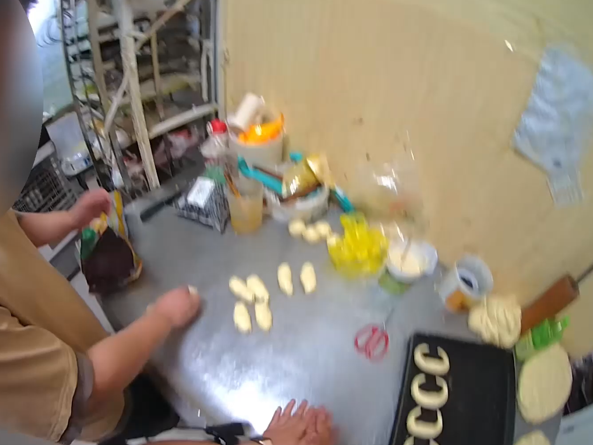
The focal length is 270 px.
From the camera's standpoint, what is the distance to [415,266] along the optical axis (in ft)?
2.426

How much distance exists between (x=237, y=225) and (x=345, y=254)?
0.342 metres

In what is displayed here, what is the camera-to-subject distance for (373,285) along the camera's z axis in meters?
0.752

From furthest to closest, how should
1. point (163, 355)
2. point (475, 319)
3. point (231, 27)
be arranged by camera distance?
point (231, 27) → point (475, 319) → point (163, 355)

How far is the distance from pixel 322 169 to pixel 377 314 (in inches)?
18.81

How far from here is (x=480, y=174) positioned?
24.58 inches

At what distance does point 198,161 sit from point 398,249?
84.9 centimetres

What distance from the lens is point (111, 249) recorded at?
69.2 cm

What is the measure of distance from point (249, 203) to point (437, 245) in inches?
23.91

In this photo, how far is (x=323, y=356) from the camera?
606 millimetres

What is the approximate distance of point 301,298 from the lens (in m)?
0.713

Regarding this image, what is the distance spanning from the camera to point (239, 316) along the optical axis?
64.5 centimetres

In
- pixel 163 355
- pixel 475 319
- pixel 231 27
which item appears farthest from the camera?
pixel 231 27

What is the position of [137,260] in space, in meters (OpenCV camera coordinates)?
(-0.465, 0.110, 0.699)

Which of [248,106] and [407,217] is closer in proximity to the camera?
[407,217]

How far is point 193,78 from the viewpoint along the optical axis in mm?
901

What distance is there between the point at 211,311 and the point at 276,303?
0.557ft

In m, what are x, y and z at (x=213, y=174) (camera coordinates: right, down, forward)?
(-0.279, -0.163, 0.889)

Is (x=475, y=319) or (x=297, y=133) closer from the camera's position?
(x=475, y=319)

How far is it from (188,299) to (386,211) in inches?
24.49

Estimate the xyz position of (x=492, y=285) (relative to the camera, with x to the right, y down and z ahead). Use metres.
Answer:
(0.614, 0.193, 0.679)

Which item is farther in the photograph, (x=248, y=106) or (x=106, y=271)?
(x=248, y=106)

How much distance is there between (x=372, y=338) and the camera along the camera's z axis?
25.27 inches
